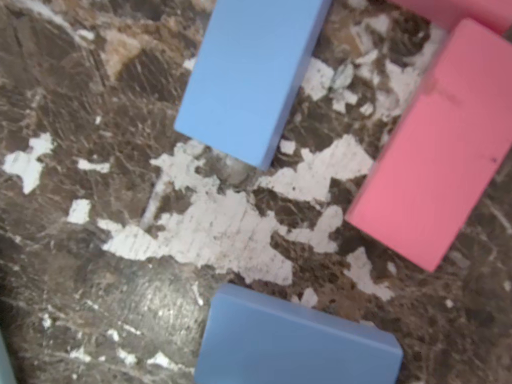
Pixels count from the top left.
Which way should the camera turn, right or left, for the pink block seen at (484, 84) to leave the frame before whatever is at the centre of the current view does?
Answer: left
If air were blown at the pink block seen at (484, 84) from the outside inward toward the photo's middle, which way would the pink block seen at (484, 84) be pushed, right or left?
Answer: left
